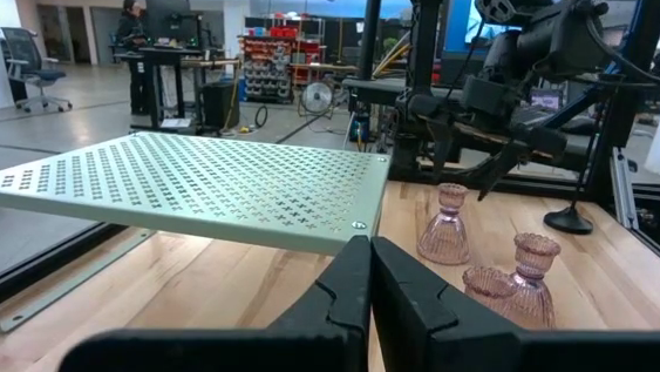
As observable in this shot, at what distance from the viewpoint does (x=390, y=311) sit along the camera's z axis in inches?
3.16

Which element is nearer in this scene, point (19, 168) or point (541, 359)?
point (541, 359)

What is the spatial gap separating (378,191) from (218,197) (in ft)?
0.389

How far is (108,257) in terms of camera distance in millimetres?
462

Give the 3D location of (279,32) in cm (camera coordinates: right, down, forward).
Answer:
(-52.6, -160.6, 396.6)

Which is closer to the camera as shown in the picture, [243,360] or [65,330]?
[243,360]

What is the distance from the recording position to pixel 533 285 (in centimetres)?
34.8

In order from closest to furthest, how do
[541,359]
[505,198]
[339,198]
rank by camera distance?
[541,359]
[339,198]
[505,198]

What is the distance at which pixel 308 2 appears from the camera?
4095 mm

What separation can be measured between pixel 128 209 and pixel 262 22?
4168 millimetres

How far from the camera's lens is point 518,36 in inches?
16.92

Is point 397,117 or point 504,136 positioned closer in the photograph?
point 504,136

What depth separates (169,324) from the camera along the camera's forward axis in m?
0.358

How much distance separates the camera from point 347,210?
0.848 feet

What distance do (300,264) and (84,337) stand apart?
217 mm

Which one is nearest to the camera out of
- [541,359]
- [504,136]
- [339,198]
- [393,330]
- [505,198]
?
[541,359]

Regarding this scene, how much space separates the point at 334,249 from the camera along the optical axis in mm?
231

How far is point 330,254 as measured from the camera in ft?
0.767

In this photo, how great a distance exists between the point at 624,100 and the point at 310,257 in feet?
1.986

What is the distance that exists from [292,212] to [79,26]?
538.5cm

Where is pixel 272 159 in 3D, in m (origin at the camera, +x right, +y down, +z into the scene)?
(-0.055, -0.026, 0.366)

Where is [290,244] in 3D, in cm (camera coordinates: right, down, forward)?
(-2.5, 3.7, 23.8)

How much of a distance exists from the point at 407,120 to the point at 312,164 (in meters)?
0.418
